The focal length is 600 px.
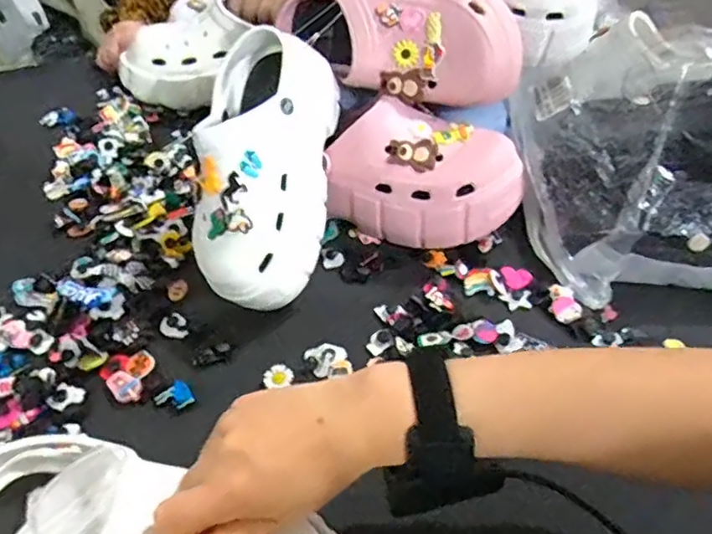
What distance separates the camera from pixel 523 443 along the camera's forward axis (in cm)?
32.4

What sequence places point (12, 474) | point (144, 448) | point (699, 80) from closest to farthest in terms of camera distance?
1. point (12, 474)
2. point (144, 448)
3. point (699, 80)

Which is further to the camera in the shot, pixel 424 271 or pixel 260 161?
pixel 424 271

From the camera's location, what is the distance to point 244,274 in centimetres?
49.4

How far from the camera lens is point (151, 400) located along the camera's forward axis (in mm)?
488

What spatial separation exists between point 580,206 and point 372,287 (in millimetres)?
196

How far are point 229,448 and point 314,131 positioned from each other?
31.8cm

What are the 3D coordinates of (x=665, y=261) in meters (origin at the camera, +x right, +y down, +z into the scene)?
(0.265, -0.005, 0.514)

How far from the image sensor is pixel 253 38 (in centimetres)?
53.3

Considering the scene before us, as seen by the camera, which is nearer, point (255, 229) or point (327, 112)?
point (255, 229)

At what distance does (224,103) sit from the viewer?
558 mm

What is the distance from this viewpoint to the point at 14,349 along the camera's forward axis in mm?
530

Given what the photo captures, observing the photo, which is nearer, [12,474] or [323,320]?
[12,474]

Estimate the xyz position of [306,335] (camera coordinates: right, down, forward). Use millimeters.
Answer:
(-44, 60, 524)

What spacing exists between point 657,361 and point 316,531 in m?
0.21

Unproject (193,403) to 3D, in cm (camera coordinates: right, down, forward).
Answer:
(-13.0, 10.9, 48.0)

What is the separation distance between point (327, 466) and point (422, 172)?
0.983ft

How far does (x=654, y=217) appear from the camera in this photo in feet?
1.61

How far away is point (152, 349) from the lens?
0.52 meters

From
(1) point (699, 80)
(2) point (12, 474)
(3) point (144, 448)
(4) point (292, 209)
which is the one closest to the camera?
(2) point (12, 474)

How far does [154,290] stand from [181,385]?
0.12 m

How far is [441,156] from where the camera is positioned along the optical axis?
54.3 centimetres

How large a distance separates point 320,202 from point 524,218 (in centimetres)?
19.8
